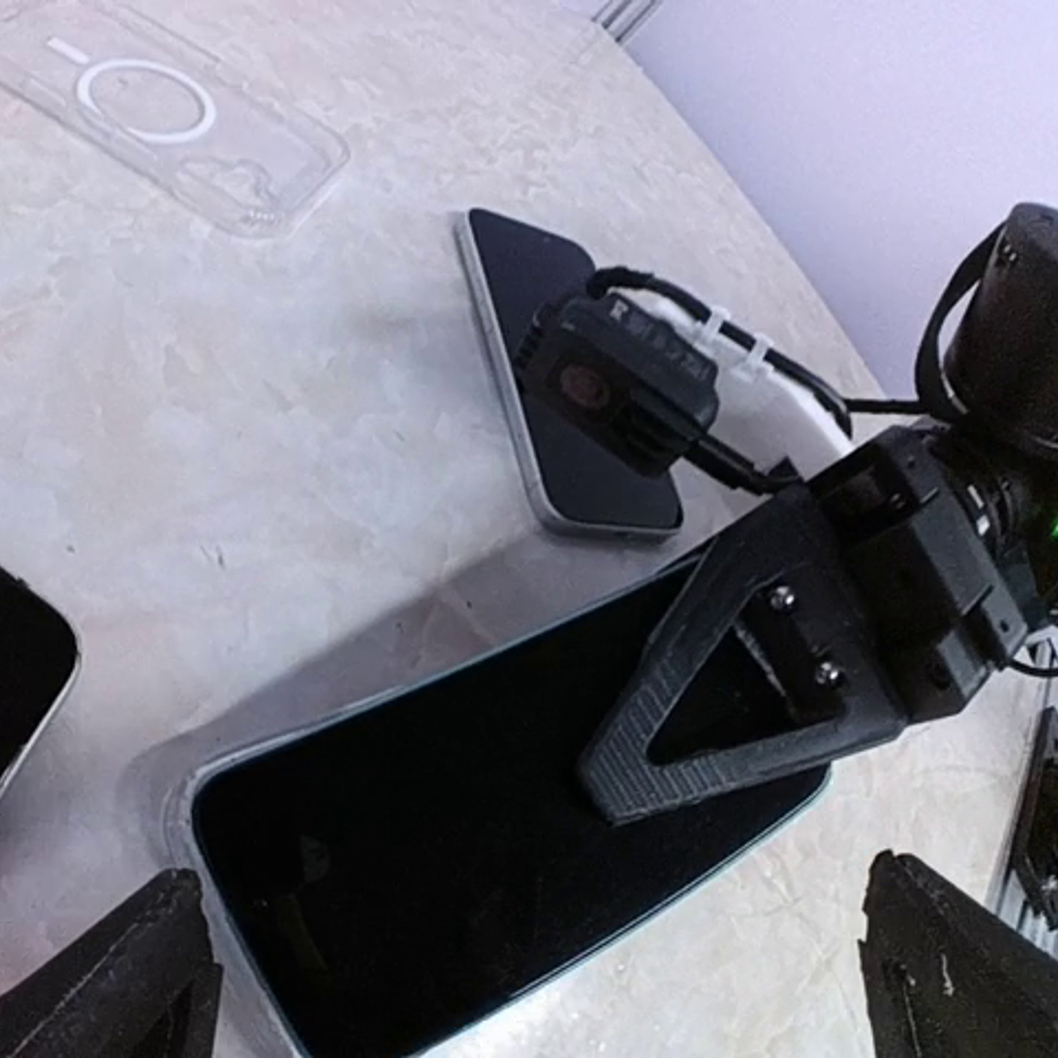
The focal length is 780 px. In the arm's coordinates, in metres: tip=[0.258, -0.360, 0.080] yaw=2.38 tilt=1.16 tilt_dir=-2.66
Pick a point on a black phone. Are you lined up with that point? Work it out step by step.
Black phone: pixel (408, 860)
Going straight down, the gripper lands at: (350, 937)
Error right in the image ≈ 0.010 m
Error up in the image ≈ 0.016 m
Image right, in the arm's axes = (cos(yaw), sin(yaw)) = (cos(2.38), sin(2.38)) = (-0.724, 0.690)
Image up, in the arm's axes = (-sin(yaw), cos(yaw)) = (-0.690, -0.724)
Move = error right * image right + error up * image up = 0.010 * (-0.724, 0.690) + 0.016 * (-0.690, -0.724) = (-0.018, -0.005) m
New position = tip + move = (0.258, -0.360) + (-0.018, -0.005) = (0.240, -0.365) m
Distance to move = sqrt((-0.018)^2 + (-0.005)^2) = 0.019 m
Lined up (within 0.02 m)? 0.019 < 0.02, so yes
